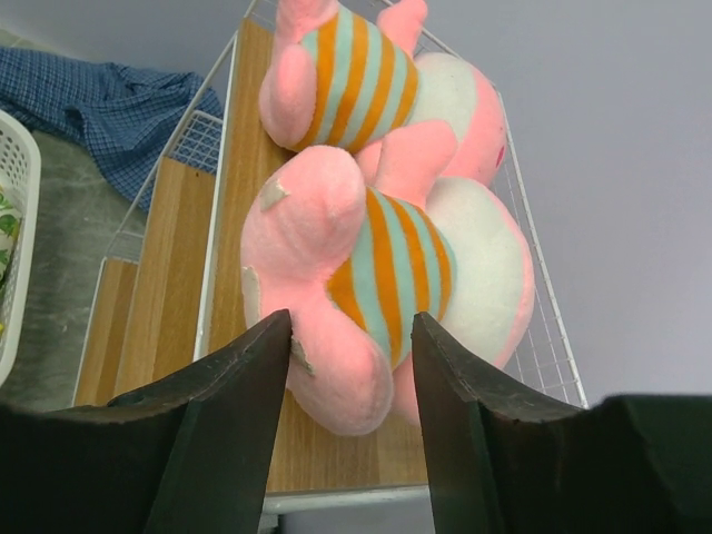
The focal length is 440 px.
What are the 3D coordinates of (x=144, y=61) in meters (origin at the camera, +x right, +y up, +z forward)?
(-0.351, 0.323, 0.690)

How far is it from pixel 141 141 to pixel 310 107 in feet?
1.541

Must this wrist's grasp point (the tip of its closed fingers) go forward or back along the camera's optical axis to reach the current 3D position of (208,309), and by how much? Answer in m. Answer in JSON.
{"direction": "forward", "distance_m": 0.048}

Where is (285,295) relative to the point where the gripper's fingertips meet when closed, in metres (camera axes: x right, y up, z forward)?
(-0.022, 0.008, 0.002)

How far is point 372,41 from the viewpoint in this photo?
0.230 meters

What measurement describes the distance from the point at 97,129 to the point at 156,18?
0.203m

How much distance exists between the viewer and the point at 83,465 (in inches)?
1.85

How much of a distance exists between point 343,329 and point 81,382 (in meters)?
0.491

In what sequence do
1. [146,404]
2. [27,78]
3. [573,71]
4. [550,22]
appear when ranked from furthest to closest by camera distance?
[27,78] → [550,22] → [573,71] → [146,404]

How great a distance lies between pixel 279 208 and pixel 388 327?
0.058m

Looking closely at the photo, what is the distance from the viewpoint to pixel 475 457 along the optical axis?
60 mm

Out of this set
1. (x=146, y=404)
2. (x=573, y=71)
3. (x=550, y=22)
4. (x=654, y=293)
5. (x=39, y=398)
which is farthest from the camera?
(x=39, y=398)

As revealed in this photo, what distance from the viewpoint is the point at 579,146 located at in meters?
0.378

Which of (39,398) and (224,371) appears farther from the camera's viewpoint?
(39,398)

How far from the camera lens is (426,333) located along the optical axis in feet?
0.383

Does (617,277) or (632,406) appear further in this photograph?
(617,277)

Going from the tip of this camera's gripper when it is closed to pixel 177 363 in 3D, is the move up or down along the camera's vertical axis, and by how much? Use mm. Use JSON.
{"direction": "down", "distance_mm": 58}

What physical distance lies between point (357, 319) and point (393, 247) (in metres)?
0.031

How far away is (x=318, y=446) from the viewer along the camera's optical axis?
0.195 meters

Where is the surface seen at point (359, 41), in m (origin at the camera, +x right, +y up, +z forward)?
(-0.002, 0.115, 0.225)

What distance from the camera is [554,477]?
0.140 feet

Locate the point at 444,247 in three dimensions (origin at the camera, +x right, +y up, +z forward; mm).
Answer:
(35, 8, 193)

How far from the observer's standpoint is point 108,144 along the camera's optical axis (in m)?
0.561

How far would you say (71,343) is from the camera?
1.687 ft

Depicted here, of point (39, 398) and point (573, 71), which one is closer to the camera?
point (573, 71)

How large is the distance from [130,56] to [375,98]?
2.070 feet

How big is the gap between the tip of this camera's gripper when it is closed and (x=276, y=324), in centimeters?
3.0
